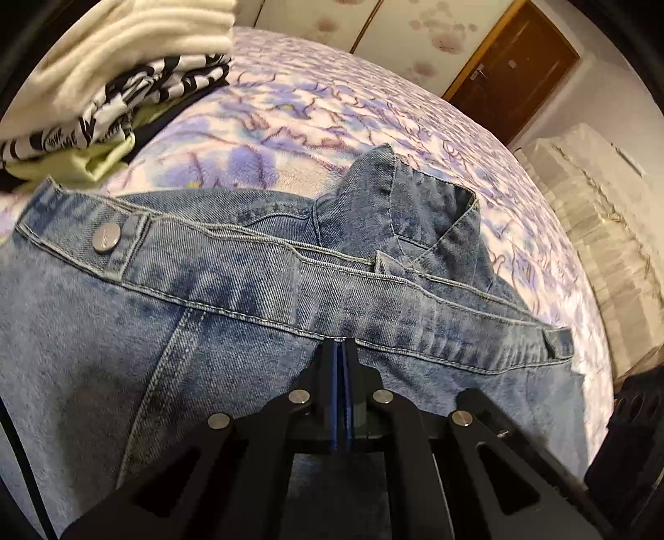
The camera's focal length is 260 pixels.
Compute the depth of the collar seen at (411, 204) in camera coordinates. [centimeters] Digits only. -> 17.9
Please determine how far apart the purple floral bedspread seen at (316, 104) and the blue denim jacket seen at (233, 287) are. [centimeters] Digits only. -> 26.8
Assess if the purple floral bedspread seen at (316, 104) is at a larger distance from the camera than the blue denim jacket seen at (233, 287). (yes/no) -> Yes
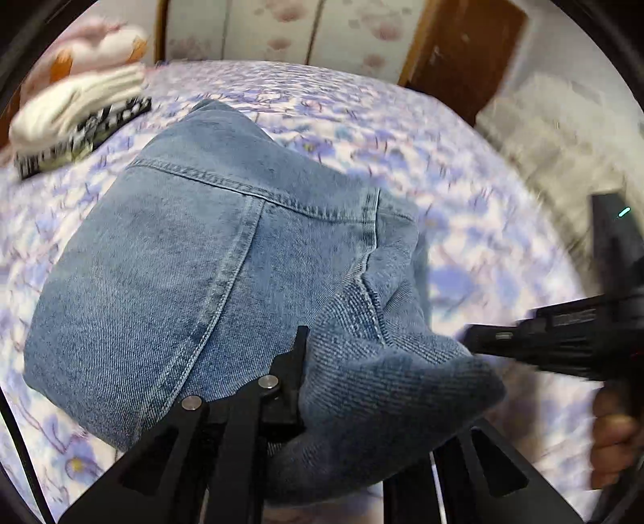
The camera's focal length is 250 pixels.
Compute the depth of the floral bed seen at (462, 194) in camera coordinates. [centimeters] Digits only. -> 31.9
Please determine how far apart the blue denim jeans seen at (209, 258) and pixel (409, 170) are. [centimeters] Digits only. -> 29.8
Assess if pixel (265, 168) is at a larger distance from the camera than pixel (274, 242). (yes/no) -> Yes
